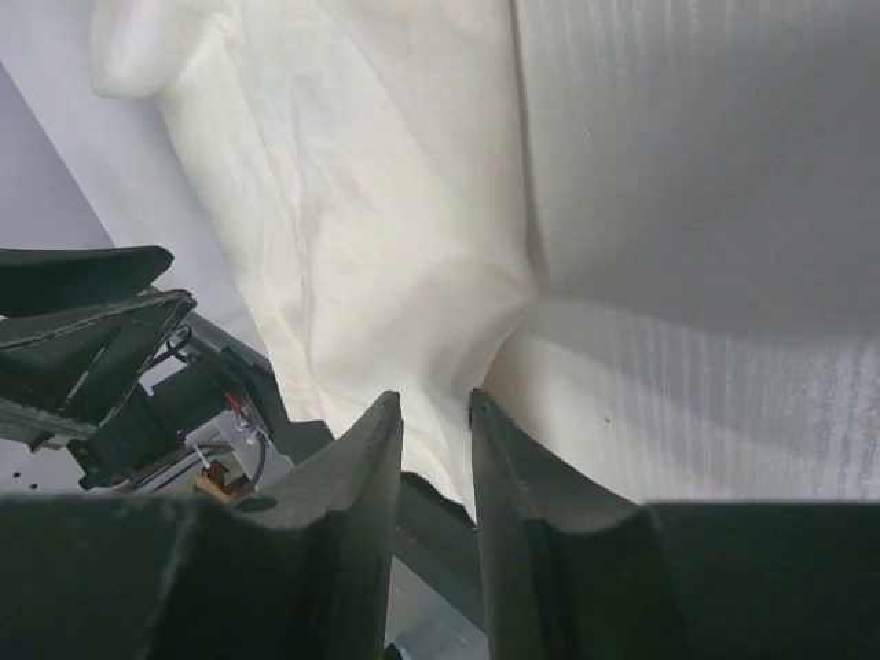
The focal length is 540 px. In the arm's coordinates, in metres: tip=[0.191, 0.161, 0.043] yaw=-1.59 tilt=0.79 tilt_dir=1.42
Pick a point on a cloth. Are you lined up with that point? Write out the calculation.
Cloth: at (344, 131)
Where the gripper would land if lowered vertically: (502, 349)
Offset right in the picture ≈ -0.063 m
Offset up in the picture ≈ 0.049 m
Picture right, in the arm's axes = (cos(yaw), sin(yaw)) = (cos(-1.59), sin(-1.59)) = (-0.019, -1.000)
Picture up, in the arm's axes = (-sin(yaw), cos(yaw)) = (1.000, -0.019)
Move = offset right × picture right + offset up × picture up = -0.063 × (-0.019, -1.000) + 0.049 × (1.000, -0.019) = (0.050, 0.062) m
Goal = tip + move = (0.191, 0.161) + (0.050, 0.062) = (0.241, 0.223) m
Length of the move = √(0.050² + 0.062²) = 0.080 m
Lined up (within 0.02 m)? 0.080 ≥ 0.02, so no
